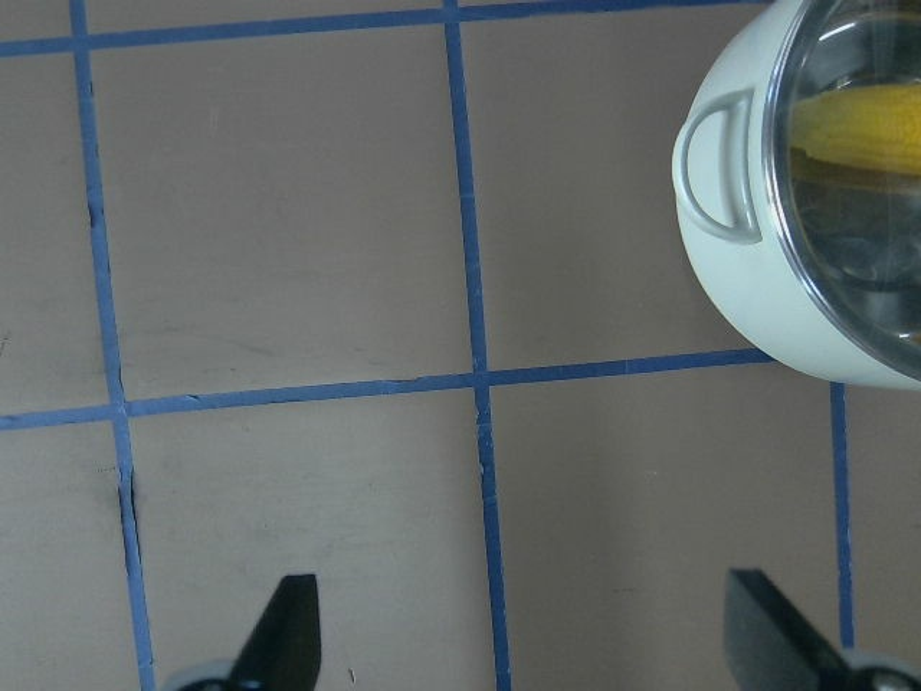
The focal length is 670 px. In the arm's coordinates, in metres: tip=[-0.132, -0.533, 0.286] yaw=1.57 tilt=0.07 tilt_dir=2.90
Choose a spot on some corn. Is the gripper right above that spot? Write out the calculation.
Corn: pixel (861, 125)
Going straight down, the gripper lands at: (476, 417)
Offset right in the image ≈ 0.204 m
Offset up in the image ≈ 0.166 m
Image right, in the arm's axes = (cos(yaw), sin(yaw)) = (cos(1.57), sin(1.57)) = (0.001, 1.000)
Image up, in the arm's axes = (-sin(yaw), cos(yaw)) = (-1.000, 0.001)
Move = offset right * image right + offset up * image up = 0.204 * (0.001, 1.000) + 0.166 * (-1.000, 0.001) = (-0.166, 0.204) m
Goal = tip + move = (-0.132, -0.533) + (-0.166, 0.204) = (-0.298, -0.329) m
Length of the move = sqrt((-0.166)^2 + 0.204^2) = 0.263 m
Lined up (within 0.02 m)? 0.263 >= 0.02, so no
